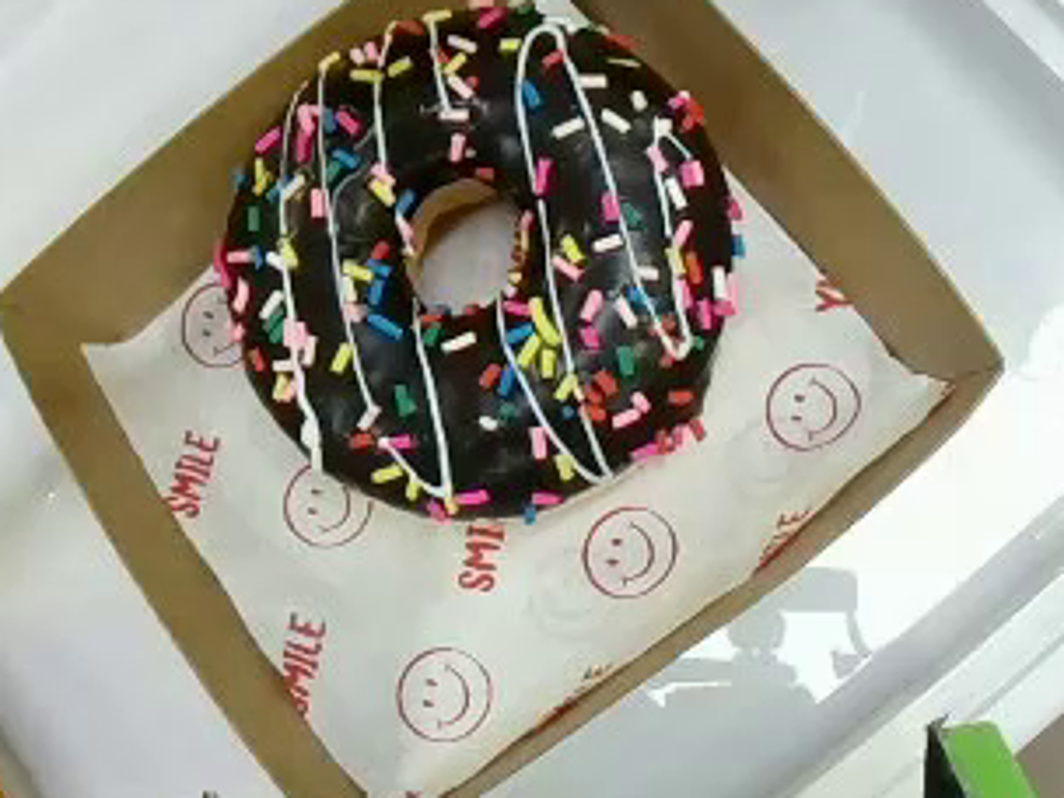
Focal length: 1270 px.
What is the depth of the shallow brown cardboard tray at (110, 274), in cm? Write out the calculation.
Actual span: about 14.8 cm
Opposite edges: (155, 603), (802, 106)
Apparent span = sqrt((802 - 155)^2 + (603 - 106)^2) = 816 px
Distance from the camera = focal length * actual span / apparent span = 1270 * 14.8 / 816 = 23.0 cm
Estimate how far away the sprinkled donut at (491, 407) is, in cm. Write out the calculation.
Actual span: about 9.0 cm
Opposite edges: (243, 350), (723, 175)
Apparent span = sqrt((723 - 243)^2 + (350 - 175)^2) = 511 px
Distance from the camera = focal length * actual span / apparent span = 1270 * 9.0 / 511 = 22.4 cm
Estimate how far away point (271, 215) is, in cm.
22.1
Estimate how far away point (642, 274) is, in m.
0.208
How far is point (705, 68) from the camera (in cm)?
23.3
